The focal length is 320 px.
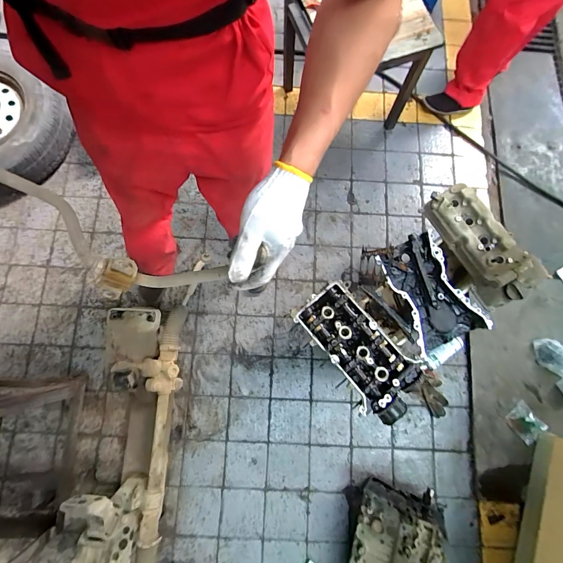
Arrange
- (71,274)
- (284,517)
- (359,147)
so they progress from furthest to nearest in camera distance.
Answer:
(359,147), (71,274), (284,517)

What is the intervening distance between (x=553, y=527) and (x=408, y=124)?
1772 mm

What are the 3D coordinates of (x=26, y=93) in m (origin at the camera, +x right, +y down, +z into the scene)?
(-1.009, -0.742, 1.229)

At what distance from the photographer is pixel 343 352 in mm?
921

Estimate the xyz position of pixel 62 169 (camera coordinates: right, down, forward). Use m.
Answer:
(-0.940, -0.484, 1.345)

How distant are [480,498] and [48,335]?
5.648 feet

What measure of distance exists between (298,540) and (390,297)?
92.4 centimetres

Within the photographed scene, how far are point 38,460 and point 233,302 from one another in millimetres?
919

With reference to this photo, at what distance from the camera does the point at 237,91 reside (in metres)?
0.44

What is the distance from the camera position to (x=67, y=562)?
3.622 ft

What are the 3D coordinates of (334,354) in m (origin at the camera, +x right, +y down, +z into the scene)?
(0.153, 0.211, 0.929)

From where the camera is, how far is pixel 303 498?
115.4 centimetres

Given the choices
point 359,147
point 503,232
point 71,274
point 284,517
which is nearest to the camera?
point 503,232

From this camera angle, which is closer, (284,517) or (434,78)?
(284,517)

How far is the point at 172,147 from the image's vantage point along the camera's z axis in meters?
0.57

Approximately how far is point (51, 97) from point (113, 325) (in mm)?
954

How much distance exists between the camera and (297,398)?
4.013 feet

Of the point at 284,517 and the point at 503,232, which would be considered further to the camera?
the point at 284,517

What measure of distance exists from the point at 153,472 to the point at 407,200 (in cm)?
143.1

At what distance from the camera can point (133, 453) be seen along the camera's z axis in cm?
110.3

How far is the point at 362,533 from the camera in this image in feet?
3.35

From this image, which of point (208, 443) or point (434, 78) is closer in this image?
point (208, 443)

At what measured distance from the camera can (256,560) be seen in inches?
43.51
